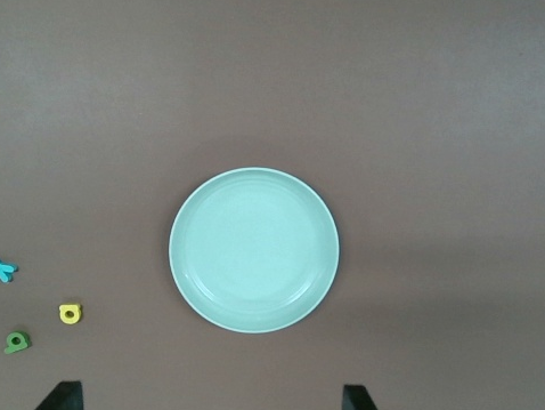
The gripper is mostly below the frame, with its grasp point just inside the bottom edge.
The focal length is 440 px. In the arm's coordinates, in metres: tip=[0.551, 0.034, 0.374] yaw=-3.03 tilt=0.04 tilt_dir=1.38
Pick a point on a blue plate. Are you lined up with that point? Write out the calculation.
Blue plate: at (254, 242)
Going straight down, the gripper lands at: (237, 234)
Error right in the image ≈ 0.020 m
Error up in the image ≈ -0.010 m
Image right, in the arm's axes = (cos(yaw), sin(yaw)) = (cos(-3.03), sin(-3.03)) = (-0.994, -0.111)
Image up, in the arm's axes = (-sin(yaw), cos(yaw)) = (0.111, -0.994)
Move = error right × image right + error up × image up = 0.020 × (-0.994, -0.111) + (-0.010) × (0.111, -0.994) = (-0.021, 0.008) m
New position = tip + move = (0.551, 0.034) + (-0.021, 0.008) = (0.530, 0.042) m
Distance to move = √((-0.021)² + 0.008²) = 0.022 m
Lined up (within 0.02 m)? 0.022 ≥ 0.02, so no
